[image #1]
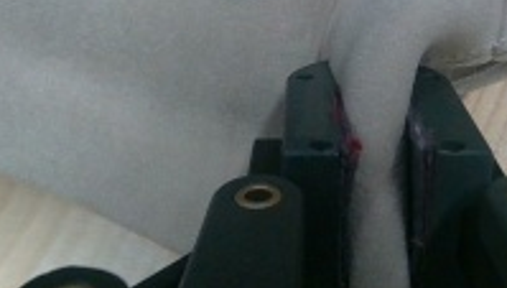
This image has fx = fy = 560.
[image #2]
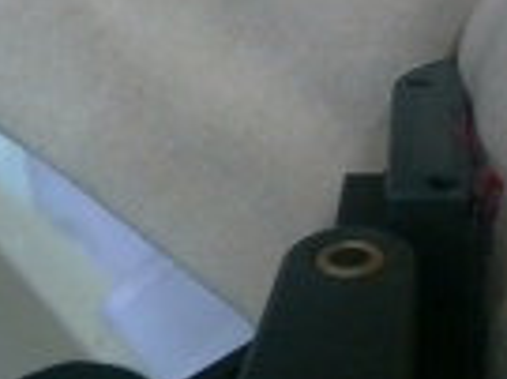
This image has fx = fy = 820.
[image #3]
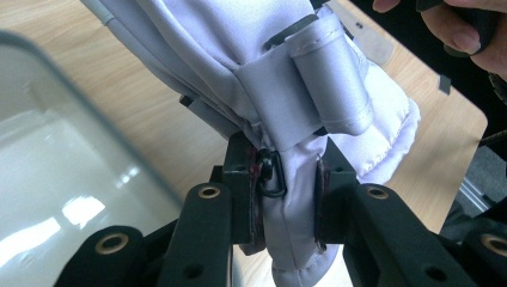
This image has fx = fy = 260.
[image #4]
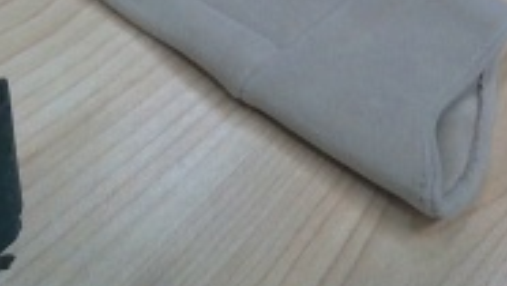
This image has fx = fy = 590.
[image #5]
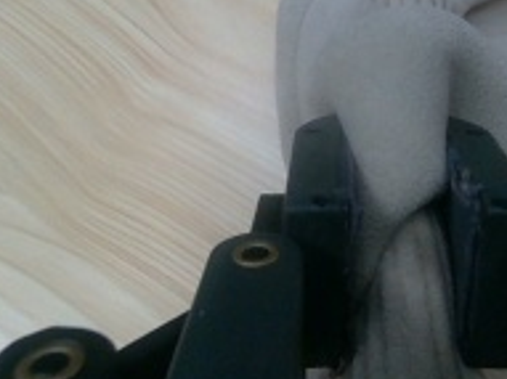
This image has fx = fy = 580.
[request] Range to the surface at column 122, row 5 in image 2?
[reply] 149 millimetres or so.
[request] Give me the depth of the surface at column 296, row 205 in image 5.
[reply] It's about 77 millimetres away.
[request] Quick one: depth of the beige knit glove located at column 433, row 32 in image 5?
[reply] 112 millimetres from the camera.
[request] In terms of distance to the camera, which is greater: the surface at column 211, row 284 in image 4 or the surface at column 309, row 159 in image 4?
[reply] Looks like the surface at column 309, row 159 in image 4.
